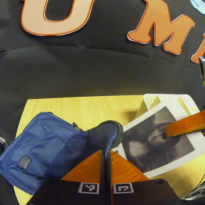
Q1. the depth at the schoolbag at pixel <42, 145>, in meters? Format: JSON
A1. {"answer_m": 0.309}

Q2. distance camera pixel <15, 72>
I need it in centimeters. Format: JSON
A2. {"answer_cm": 42.5}

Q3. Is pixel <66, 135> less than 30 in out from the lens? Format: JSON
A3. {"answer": true}

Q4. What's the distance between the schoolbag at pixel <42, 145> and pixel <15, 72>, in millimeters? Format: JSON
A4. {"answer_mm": 416}

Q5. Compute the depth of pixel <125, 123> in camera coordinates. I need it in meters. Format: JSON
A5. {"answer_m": 0.563}

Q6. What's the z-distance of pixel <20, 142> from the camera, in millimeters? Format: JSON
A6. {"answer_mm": 281}

